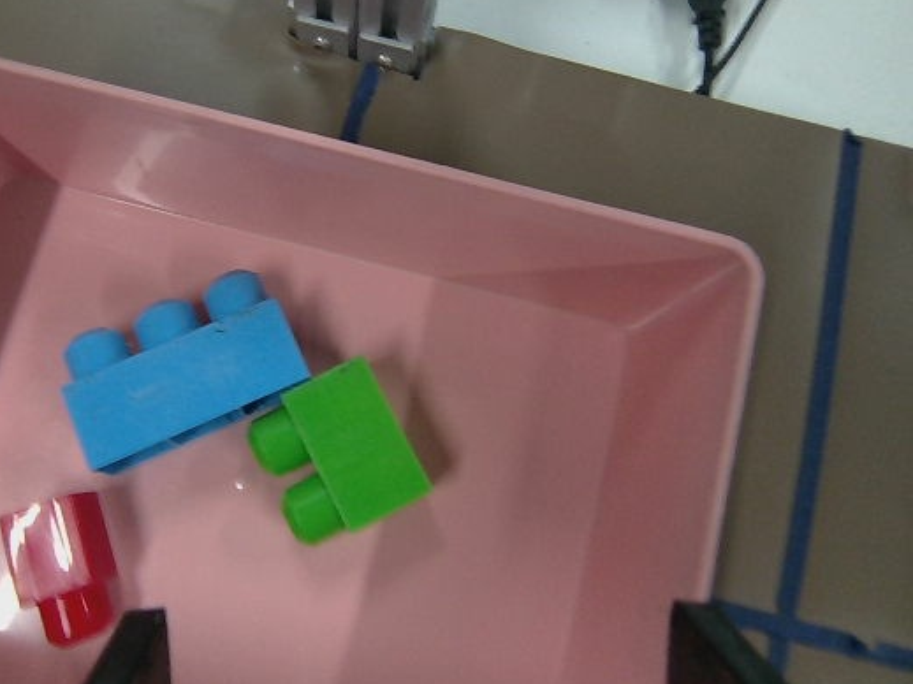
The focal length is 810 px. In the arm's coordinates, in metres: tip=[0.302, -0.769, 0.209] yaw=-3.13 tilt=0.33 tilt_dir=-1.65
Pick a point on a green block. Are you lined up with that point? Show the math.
Green block: pixel (336, 424)
Where the gripper would land: (371, 568)
Error right in the picture ≈ -0.014 m
Error up in the picture ≈ 0.058 m
Picture right, in the arm's axes = (cos(yaw), sin(yaw)) = (cos(-3.13), sin(-3.13)) = (-1.000, -0.012)
Picture up, in the arm's axes = (-sin(yaw), cos(yaw)) = (0.012, -1.000)
Move = error right × picture right + error up × picture up = -0.014 × (-1.000, -0.012) + 0.058 × (0.012, -1.000) = (0.015, -0.058) m
Goal = tip + move = (0.302, -0.769) + (0.015, -0.058) = (0.317, -0.827) m
Distance to move = √(0.015² + (-0.058)²) = 0.060 m
Lined up (within 0.02 m)? 0.060 ≥ 0.02, so no
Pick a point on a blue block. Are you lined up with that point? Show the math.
Blue block: pixel (196, 378)
Where the gripper would land: (371, 568)
Error right in the picture ≈ -0.072 m
Error up in the picture ≈ 0.077 m
Picture right, in the arm's axes = (cos(yaw), sin(yaw)) = (cos(-3.13), sin(-3.13)) = (-1.000, -0.012)
Picture up, in the arm's axes = (-sin(yaw), cos(yaw)) = (0.012, -1.000)
Move = error right × picture right + error up × picture up = -0.072 × (-1.000, -0.012) + 0.077 × (0.012, -1.000) = (0.073, -0.076) m
Goal = tip + move = (0.302, -0.769) + (0.073, -0.076) = (0.375, -0.845) m
Distance to move = √(0.073² + (-0.076)²) = 0.105 m
Lined up (within 0.02 m)? 0.105 ≥ 0.02, so no
